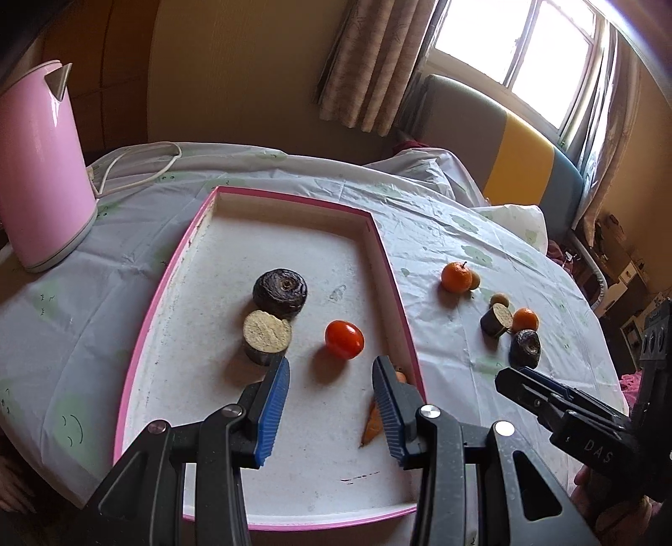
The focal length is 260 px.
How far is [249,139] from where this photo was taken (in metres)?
1.11

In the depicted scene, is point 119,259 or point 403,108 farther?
point 403,108

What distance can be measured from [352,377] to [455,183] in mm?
793

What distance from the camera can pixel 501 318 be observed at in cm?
24.7

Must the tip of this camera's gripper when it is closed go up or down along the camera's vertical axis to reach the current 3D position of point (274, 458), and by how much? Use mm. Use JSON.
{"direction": "down", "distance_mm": 66}

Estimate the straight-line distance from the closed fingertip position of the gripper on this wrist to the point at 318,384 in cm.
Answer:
5.2

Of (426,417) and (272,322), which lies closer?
(426,417)

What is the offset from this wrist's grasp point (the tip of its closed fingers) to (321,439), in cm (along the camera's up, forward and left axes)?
(-6.0, 1.7, 0.5)

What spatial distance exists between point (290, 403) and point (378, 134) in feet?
3.74

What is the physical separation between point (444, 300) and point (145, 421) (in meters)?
0.30

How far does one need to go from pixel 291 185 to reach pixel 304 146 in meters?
0.97

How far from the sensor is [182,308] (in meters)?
0.18

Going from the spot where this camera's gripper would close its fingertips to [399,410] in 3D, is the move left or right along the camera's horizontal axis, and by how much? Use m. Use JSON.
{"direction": "right", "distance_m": 0.023}

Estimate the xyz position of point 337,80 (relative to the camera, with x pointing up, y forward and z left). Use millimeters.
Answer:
(843, 763, -30)

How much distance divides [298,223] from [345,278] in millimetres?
90

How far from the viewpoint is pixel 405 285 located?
27.4 cm

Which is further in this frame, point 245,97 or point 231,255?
point 245,97

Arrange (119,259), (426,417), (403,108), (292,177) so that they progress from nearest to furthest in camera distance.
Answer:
1. (426,417)
2. (119,259)
3. (292,177)
4. (403,108)

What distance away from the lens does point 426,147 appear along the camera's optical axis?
0.77 metres

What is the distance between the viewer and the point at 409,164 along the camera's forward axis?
2.269 ft

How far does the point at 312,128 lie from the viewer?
1.05m

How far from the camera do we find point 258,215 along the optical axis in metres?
0.28

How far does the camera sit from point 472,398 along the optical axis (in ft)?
0.64

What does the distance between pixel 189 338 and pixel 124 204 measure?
9.63 inches

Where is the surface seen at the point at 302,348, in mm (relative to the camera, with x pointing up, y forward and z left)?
(-41, 189, 21)

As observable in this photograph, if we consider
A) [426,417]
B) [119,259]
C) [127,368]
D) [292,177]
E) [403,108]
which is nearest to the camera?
[426,417]

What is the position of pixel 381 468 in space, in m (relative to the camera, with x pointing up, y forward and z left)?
(-0.117, 0.142, -0.034)
